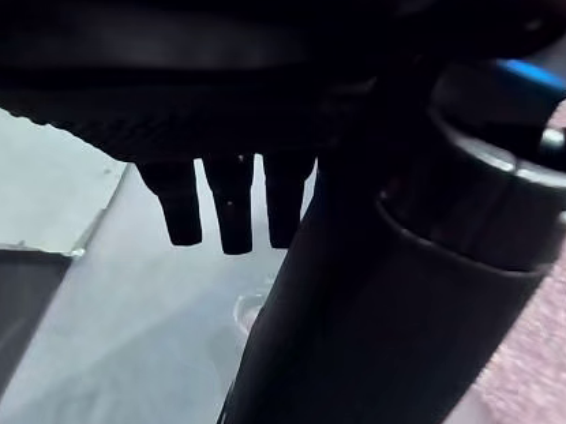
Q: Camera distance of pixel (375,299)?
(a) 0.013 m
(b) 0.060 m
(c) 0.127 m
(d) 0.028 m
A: b
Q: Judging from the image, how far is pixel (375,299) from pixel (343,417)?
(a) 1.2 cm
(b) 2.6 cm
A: b
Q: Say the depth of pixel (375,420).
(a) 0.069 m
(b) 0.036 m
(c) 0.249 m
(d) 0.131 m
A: a
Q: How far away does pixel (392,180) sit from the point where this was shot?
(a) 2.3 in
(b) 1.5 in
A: a
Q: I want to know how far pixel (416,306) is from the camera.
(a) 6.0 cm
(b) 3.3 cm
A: a
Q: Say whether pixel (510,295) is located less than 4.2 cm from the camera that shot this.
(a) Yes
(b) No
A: b
